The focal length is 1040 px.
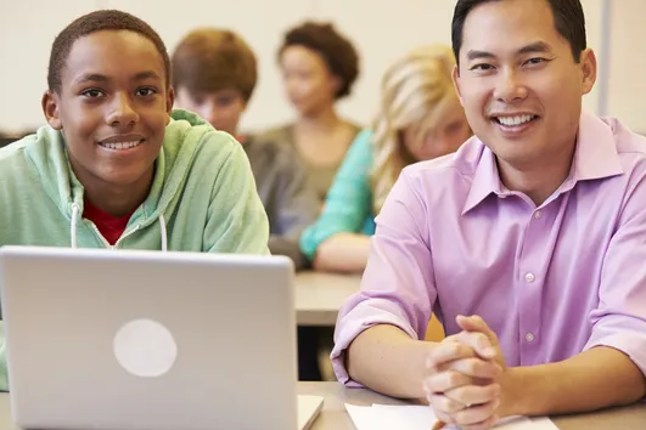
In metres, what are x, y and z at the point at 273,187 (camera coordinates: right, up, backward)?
(-0.18, 0.10, -3.67)

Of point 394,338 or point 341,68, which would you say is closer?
point 394,338

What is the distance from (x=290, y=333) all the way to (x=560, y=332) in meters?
0.66

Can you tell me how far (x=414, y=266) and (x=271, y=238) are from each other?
4.69ft

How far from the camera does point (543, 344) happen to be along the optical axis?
171 centimetres

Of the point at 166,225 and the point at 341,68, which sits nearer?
the point at 166,225

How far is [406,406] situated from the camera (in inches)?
56.1

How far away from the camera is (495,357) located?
4.36ft

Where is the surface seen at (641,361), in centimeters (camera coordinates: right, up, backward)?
(45, -21, -147)

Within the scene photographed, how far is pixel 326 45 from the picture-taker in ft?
13.2

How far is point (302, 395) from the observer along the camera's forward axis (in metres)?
1.45

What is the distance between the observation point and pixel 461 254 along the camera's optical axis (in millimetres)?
1720

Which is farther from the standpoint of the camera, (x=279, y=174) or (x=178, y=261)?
(x=279, y=174)

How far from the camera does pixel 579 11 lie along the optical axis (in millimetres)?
1700

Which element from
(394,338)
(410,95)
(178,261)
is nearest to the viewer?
(178,261)

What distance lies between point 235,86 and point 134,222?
64.7 inches

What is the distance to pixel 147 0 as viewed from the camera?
4861 millimetres

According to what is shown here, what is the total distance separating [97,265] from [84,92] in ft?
1.91

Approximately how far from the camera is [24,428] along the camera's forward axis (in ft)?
4.30

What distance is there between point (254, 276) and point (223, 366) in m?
0.12

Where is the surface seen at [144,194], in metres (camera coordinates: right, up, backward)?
(-0.31, 0.03, -1.78)

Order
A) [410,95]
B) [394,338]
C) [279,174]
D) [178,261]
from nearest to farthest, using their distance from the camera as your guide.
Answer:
1. [178,261]
2. [394,338]
3. [410,95]
4. [279,174]

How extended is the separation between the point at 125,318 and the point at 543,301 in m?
0.76
